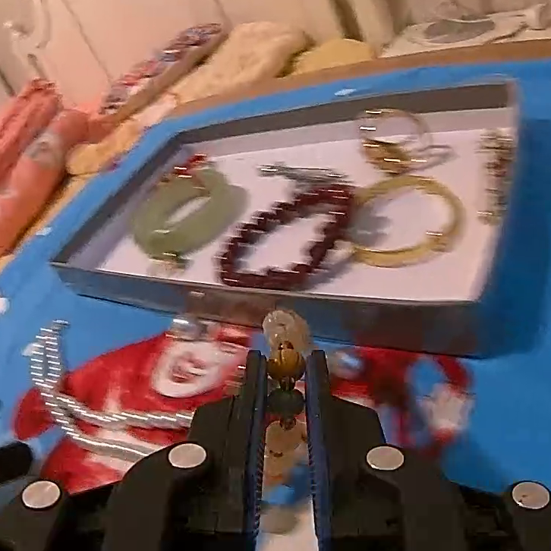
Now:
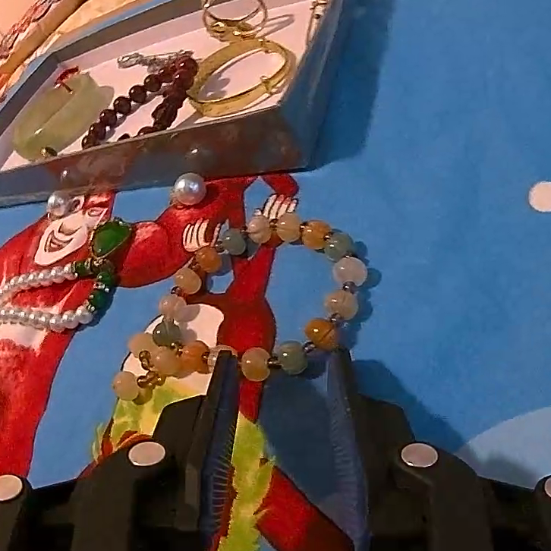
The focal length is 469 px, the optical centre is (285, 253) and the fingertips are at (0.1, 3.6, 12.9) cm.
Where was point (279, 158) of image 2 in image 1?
[452, 340]
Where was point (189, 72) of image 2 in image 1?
[345, 206]
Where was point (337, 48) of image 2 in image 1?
[515, 213]
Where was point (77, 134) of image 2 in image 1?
[208, 241]
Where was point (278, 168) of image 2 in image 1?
[449, 351]
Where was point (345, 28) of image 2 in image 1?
[519, 184]
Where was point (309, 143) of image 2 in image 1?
[485, 329]
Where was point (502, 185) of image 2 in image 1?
out of view
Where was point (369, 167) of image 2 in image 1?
[547, 366]
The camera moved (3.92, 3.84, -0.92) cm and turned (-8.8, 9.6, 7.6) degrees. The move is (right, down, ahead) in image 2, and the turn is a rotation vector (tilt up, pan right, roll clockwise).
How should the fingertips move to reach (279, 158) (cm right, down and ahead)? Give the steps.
Match in image 1: (452, 340)
Lens distortion: too large to triangulate
Estimated depth ~ 18.2 cm
Right of the camera = (x - centre x) * depth / focal length = (279 - 285) * 18.2 / 469 = -0.2 cm
Down from the camera = (y - centre y) * depth / focal length = (158 - 253) * 18.2 / 469 = -3.7 cm
Offset = (right, down, depth) - fingertips = (-0.2, -3.7, 18.2) - (0.1, 3.6, 12.9) = (-0.3, -7.3, 5.3) cm
Between the fingers? no
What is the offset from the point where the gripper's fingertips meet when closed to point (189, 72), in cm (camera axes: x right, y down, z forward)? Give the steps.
Match in image 1: (345, 206)
Lens distortion: too large to triangulate
Estimated depth ~ 23.3 cm
Right of the camera ~ -5.1 cm
Down from the camera ~ -9.6 cm
Offset = (right, down, depth) - fingertips = (-5.1, -9.6, 23.3) - (0.1, 3.6, 12.9) = (-5.2, -13.2, 10.4) cm
Between the fingers? no
